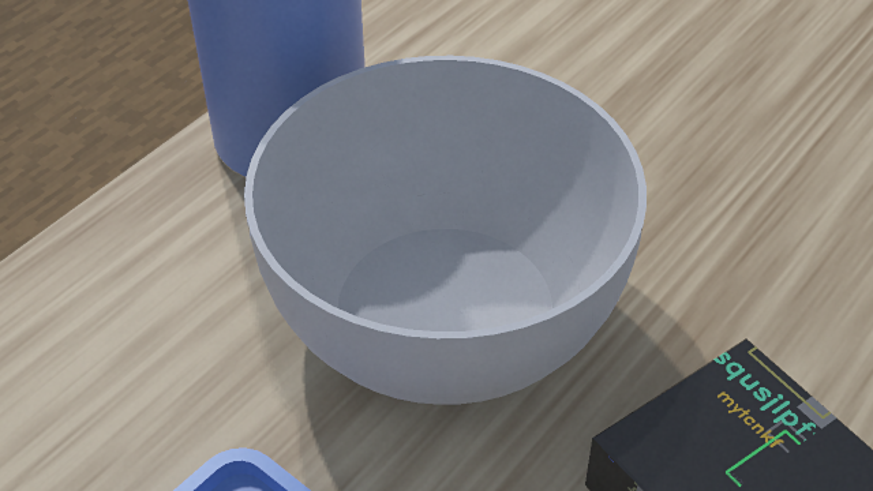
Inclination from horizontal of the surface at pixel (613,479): 90 degrees
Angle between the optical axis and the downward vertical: 43 degrees
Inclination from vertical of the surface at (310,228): 28 degrees
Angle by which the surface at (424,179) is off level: 56 degrees
